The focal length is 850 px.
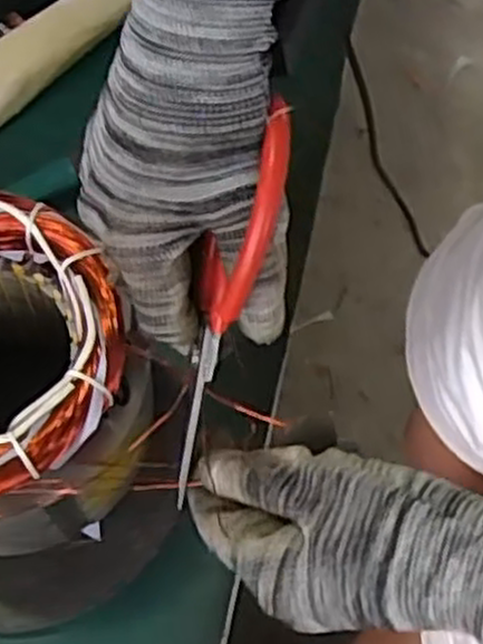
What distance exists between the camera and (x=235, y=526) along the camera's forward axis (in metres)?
0.321

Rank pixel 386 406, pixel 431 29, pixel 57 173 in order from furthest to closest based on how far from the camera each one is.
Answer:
pixel 431 29 > pixel 386 406 > pixel 57 173

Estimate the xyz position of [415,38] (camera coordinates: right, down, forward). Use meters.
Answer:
(0.294, -0.485, 1.498)

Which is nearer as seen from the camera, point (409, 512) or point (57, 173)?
point (409, 512)

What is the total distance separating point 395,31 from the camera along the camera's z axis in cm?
148.5

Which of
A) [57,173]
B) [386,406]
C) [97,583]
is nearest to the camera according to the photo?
[97,583]

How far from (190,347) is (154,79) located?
109 millimetres

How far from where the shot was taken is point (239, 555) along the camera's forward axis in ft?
1.031

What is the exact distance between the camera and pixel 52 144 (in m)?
0.567

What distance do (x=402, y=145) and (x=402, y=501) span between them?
1.272m

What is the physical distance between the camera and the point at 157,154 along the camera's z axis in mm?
290

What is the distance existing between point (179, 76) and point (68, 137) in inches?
12.17

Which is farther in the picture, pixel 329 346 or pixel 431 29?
pixel 431 29

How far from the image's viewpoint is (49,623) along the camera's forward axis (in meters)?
0.452

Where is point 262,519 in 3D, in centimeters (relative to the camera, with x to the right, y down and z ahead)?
(0.7, 7.4, 32.0)

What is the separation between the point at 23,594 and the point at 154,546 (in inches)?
2.99

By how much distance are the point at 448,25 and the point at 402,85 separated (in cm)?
14.7

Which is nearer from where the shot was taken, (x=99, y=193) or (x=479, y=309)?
(x=99, y=193)

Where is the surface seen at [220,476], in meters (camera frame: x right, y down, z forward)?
(-0.009, 0.060, 0.329)

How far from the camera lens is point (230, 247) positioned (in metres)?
0.311

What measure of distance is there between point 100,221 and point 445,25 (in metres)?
1.362

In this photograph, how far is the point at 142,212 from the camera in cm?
29.9

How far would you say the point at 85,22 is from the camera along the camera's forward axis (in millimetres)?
567
